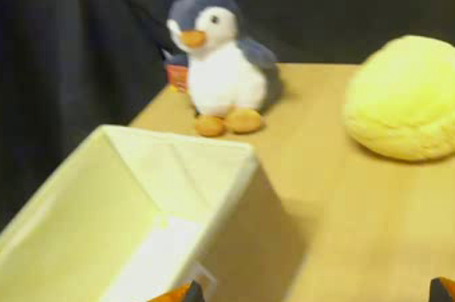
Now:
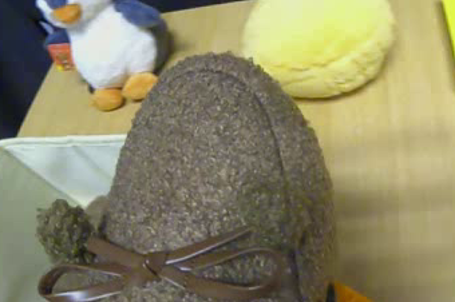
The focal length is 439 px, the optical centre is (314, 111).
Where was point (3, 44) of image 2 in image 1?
[124, 65]
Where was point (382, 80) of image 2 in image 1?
out of view
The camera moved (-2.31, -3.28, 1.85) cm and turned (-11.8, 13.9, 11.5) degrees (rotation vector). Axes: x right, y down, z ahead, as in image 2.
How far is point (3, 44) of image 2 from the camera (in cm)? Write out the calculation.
Match in image 1: (124, 65)
Lens distortion: too large to triangulate
Estimated depth ≈ 78.0 cm
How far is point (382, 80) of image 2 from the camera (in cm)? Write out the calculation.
Match in image 1: out of view, so can't triangulate
Estimated depth ≈ 51.0 cm
